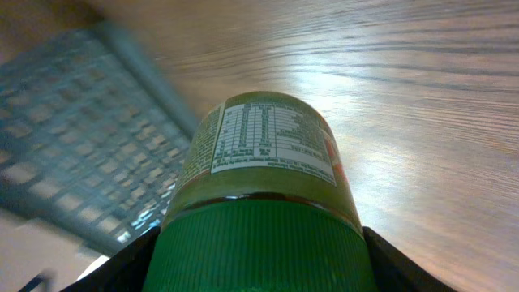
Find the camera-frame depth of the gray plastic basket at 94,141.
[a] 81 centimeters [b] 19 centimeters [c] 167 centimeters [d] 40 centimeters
[d] 40 centimeters
